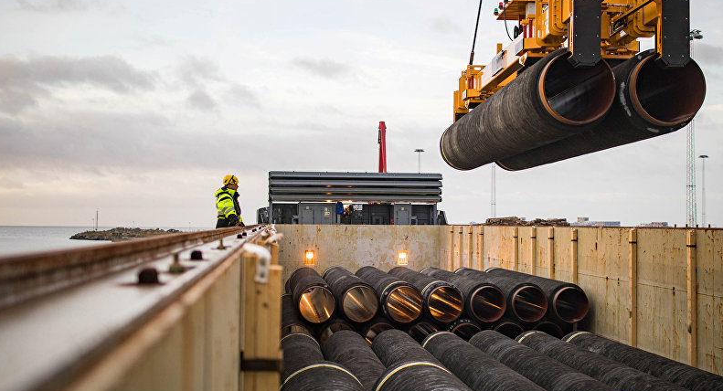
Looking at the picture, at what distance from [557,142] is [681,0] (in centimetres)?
340

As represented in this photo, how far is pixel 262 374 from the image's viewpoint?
302 centimetres

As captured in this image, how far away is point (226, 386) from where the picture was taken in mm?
2300

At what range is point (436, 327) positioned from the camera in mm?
10288

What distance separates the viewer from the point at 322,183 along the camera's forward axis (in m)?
19.2

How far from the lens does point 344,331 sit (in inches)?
329

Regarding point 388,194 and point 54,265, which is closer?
point 54,265

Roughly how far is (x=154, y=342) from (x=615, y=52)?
9526 mm

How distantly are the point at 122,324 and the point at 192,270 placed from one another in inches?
36.4

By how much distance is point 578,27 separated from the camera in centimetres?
754

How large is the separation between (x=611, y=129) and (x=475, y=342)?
4223mm

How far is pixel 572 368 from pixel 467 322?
11.5 ft

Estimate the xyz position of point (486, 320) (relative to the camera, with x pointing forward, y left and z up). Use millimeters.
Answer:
(9989, -2442, -2438)

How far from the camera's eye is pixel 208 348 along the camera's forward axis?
186 centimetres

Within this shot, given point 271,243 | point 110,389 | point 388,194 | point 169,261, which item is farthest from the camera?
point 388,194

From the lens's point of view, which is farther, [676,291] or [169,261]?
[676,291]

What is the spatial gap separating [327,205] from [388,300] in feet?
30.9

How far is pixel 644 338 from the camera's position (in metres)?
8.34

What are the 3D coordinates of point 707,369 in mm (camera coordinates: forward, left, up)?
(7011, -4749, -2390)

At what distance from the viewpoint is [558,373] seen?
20.7 ft

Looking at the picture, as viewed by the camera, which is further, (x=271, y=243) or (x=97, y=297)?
(x=271, y=243)

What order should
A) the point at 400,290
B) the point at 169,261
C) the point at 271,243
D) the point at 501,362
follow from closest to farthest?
the point at 169,261, the point at 271,243, the point at 501,362, the point at 400,290

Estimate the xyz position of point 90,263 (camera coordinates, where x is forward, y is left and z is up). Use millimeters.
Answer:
(1558, 822, -208)
